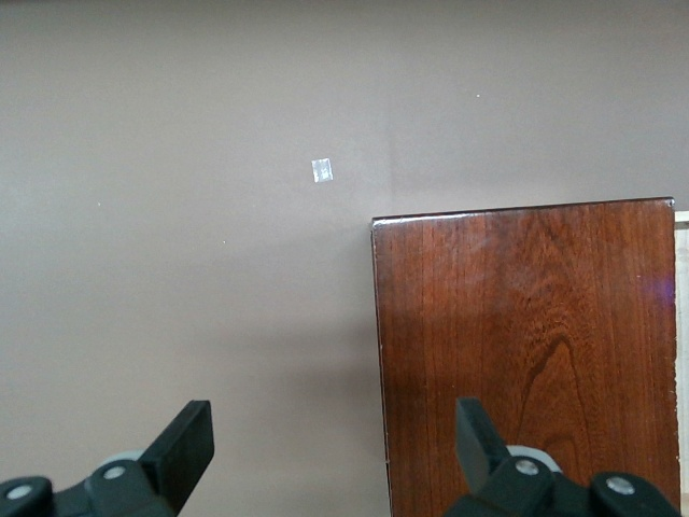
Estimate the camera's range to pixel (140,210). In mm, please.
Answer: 581
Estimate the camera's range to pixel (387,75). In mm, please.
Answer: 556
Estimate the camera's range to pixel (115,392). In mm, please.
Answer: 601
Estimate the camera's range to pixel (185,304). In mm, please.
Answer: 588
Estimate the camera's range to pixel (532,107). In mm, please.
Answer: 551
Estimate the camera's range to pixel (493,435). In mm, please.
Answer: 123
